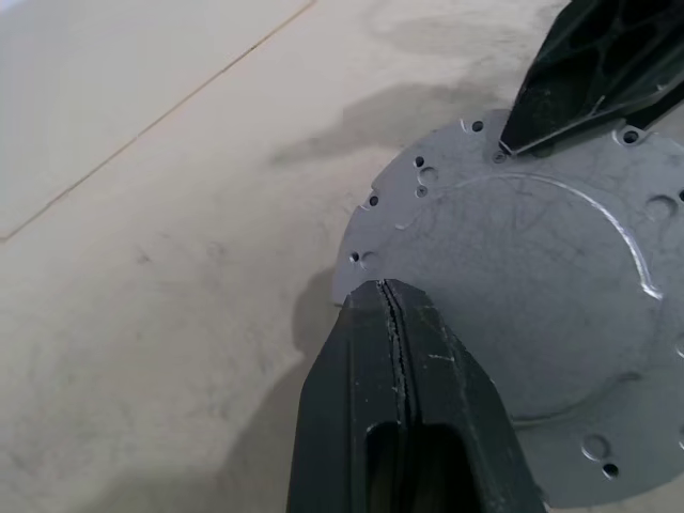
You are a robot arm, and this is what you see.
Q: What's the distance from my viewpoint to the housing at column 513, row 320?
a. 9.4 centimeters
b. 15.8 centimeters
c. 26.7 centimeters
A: a. 9.4 centimeters
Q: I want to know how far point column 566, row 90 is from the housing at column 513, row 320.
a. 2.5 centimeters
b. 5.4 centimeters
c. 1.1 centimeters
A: b. 5.4 centimeters
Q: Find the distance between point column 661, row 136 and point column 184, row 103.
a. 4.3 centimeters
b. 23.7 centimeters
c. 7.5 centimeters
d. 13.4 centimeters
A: b. 23.7 centimeters
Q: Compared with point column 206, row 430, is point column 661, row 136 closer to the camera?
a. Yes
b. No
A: a. Yes
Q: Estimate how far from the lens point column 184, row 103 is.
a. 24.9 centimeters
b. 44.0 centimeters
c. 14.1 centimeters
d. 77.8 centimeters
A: a. 24.9 centimeters
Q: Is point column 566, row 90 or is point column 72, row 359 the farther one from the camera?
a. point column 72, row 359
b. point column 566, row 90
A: a. point column 72, row 359
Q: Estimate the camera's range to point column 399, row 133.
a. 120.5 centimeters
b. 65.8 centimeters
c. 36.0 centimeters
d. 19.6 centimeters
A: d. 19.6 centimeters
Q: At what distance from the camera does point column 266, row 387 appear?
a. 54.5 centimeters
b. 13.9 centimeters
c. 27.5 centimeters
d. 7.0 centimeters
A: b. 13.9 centimeters
